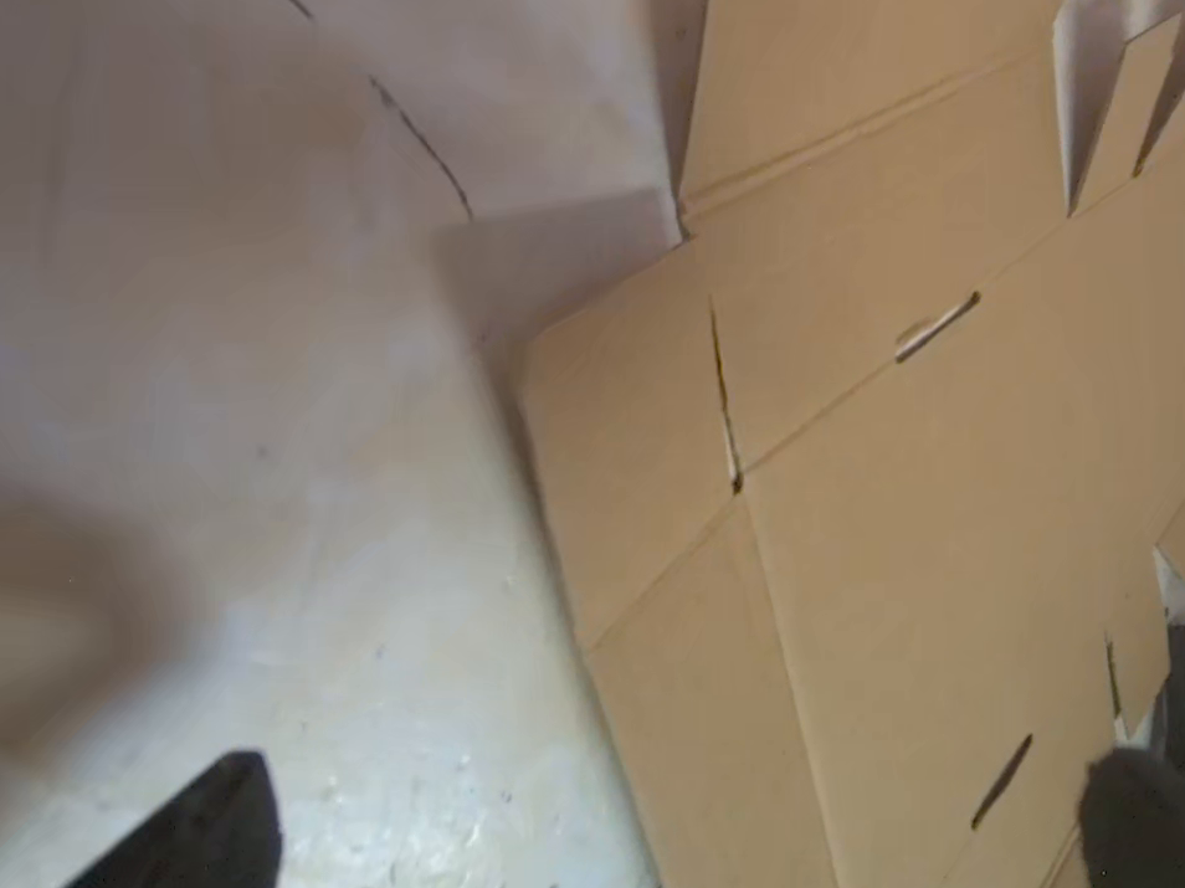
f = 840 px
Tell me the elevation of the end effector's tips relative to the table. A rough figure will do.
54 mm.

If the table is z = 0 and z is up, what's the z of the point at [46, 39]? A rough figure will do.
0 mm.

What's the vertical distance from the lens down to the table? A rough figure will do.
119 mm.

